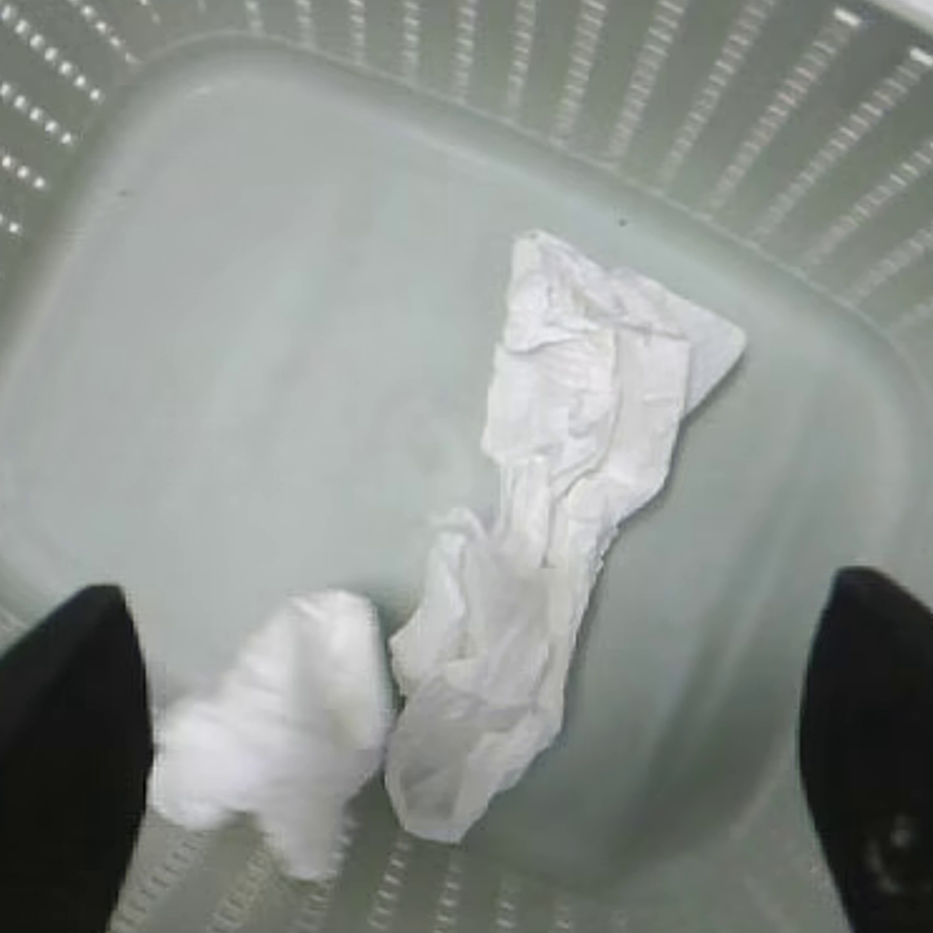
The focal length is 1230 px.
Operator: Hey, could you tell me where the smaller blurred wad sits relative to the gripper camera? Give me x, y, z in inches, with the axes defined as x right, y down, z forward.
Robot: (-1.6, 2.2, 8.8)
